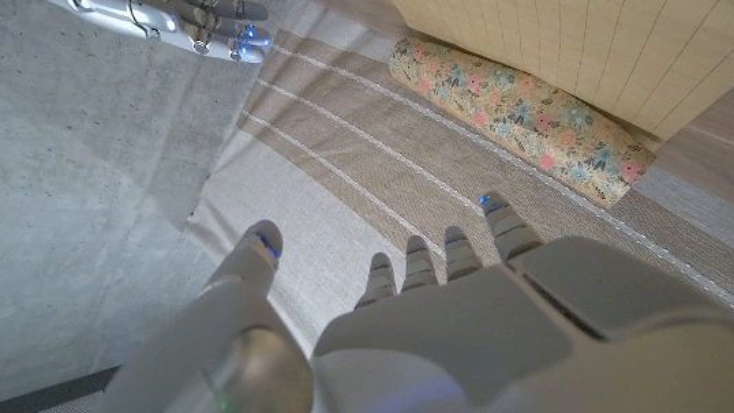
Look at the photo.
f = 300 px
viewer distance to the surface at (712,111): 30 cm
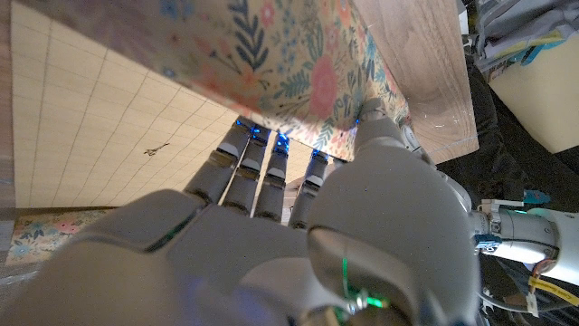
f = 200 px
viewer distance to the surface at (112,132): 19 cm
